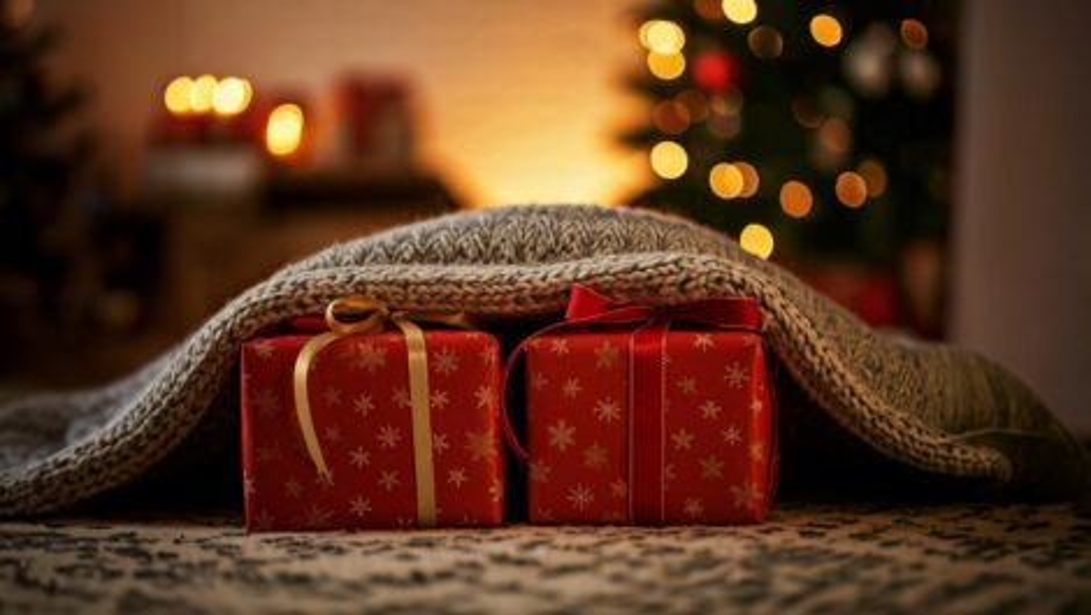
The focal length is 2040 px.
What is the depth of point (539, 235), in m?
1.199
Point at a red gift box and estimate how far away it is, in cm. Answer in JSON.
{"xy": [370, 432], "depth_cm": 113.2}
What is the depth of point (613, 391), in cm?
113.1
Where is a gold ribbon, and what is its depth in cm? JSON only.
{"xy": [416, 384], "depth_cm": 112.6}
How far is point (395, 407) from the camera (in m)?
1.130
